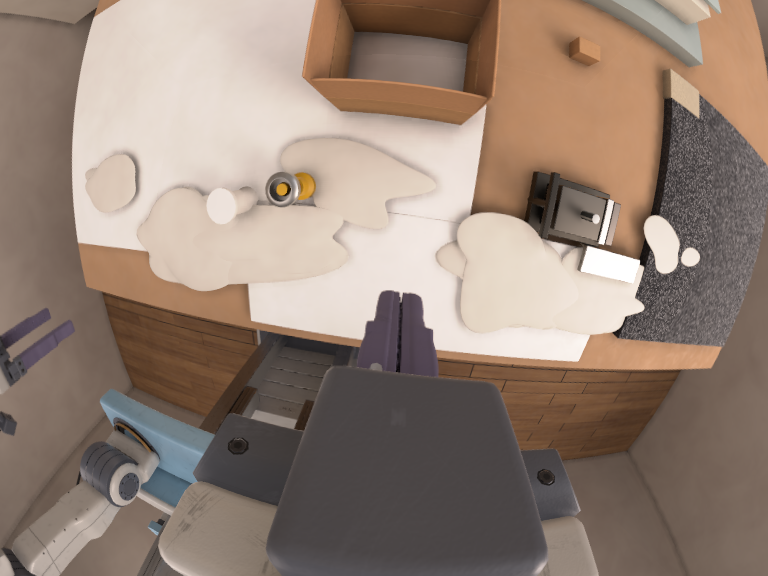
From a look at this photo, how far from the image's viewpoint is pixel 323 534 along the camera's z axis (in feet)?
0.073

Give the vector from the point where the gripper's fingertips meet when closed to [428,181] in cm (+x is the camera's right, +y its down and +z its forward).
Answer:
(5.9, -17.1, 25.9)

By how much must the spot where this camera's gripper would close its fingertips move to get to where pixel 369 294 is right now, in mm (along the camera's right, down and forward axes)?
(-34, 2, 346)

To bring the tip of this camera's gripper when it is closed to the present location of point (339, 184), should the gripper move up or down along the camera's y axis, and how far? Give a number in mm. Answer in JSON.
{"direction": "up", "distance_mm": 169}

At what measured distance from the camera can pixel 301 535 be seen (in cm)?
2.2

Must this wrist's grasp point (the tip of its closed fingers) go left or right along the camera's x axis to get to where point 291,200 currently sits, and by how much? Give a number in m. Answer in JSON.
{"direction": "left", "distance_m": 0.129}

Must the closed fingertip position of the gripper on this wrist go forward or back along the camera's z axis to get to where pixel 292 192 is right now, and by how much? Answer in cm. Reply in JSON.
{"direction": "forward", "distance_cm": 19.0}

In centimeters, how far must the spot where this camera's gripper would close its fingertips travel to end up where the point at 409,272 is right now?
33.0

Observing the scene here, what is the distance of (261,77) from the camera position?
0.382 meters

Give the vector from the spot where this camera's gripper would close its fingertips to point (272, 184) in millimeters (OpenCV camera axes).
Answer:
(-157, -148, 193)

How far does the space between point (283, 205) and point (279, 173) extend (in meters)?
0.043

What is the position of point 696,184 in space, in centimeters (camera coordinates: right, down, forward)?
(67.4, -22.3, 35.5)

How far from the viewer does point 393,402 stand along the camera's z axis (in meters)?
0.042

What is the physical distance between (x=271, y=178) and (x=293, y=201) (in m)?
0.044

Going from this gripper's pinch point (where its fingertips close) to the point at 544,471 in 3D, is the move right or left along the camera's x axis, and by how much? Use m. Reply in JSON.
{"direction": "right", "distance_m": 0.027}

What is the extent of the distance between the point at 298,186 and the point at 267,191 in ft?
0.142

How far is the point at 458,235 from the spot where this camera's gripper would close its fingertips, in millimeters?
319

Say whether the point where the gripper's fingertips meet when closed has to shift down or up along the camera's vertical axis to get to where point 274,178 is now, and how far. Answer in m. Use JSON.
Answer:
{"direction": "up", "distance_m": 0.152}

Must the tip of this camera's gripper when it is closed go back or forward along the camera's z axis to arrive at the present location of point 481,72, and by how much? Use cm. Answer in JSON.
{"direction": "forward", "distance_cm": 10.0}

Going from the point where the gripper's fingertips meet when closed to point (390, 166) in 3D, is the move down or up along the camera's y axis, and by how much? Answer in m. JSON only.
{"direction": "up", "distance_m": 0.192}
